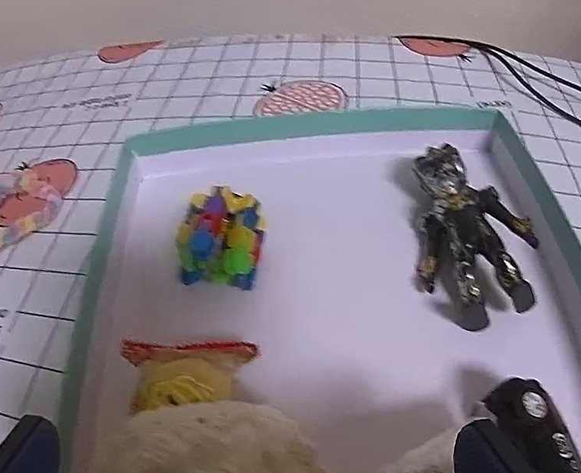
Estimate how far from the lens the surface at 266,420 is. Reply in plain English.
Close to 5.8 inches.
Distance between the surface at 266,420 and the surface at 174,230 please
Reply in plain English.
Best guess: 5.4 inches.
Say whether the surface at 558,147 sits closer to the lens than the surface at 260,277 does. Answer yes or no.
no
